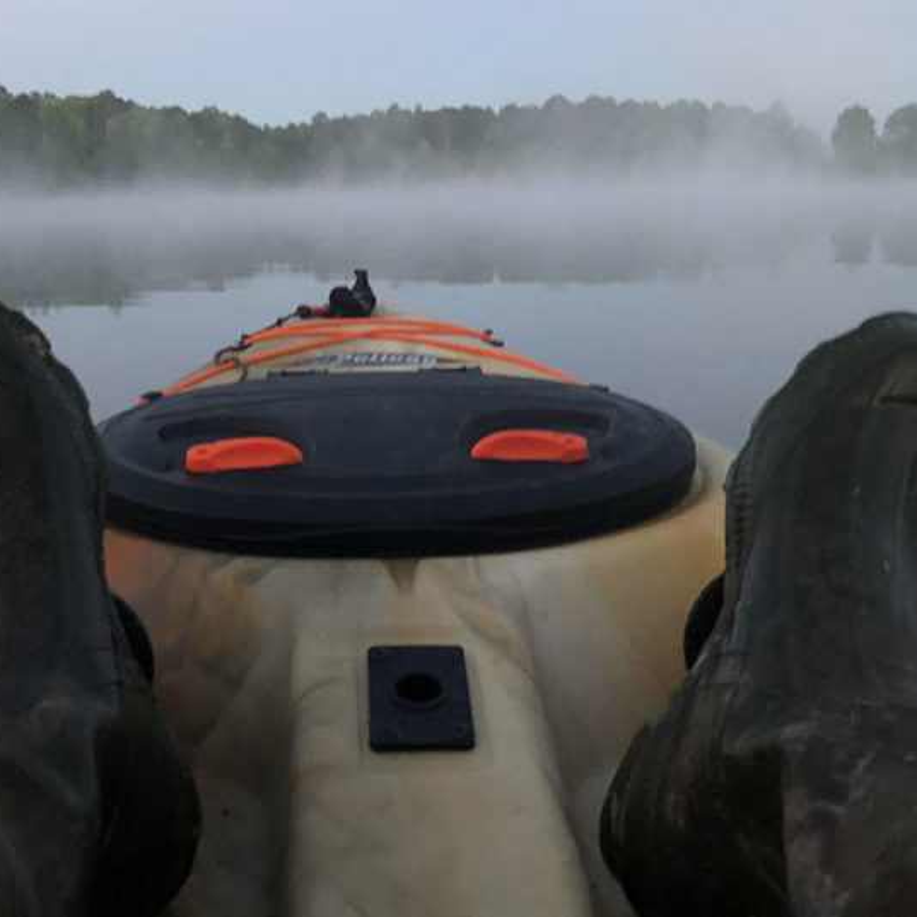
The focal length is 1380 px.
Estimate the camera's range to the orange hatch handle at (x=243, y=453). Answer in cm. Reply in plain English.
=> The scene depth at the orange hatch handle at (x=243, y=453) is 95.1 cm.
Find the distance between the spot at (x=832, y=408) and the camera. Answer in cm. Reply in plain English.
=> The camera sees the spot at (x=832, y=408) at a depth of 74.1 cm.
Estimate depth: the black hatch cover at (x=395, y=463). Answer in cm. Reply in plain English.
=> The distance from the camera to the black hatch cover at (x=395, y=463) is 94.6 cm.
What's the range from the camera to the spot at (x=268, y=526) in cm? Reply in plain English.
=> The spot at (x=268, y=526) is at a depth of 87.9 cm.
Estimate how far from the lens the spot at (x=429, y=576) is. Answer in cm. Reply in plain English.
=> The estimated depth of the spot at (x=429, y=576) from the camera is 86.0 cm.
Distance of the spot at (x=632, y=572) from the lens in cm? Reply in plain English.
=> The spot at (x=632, y=572) sits 89.9 cm from the camera.
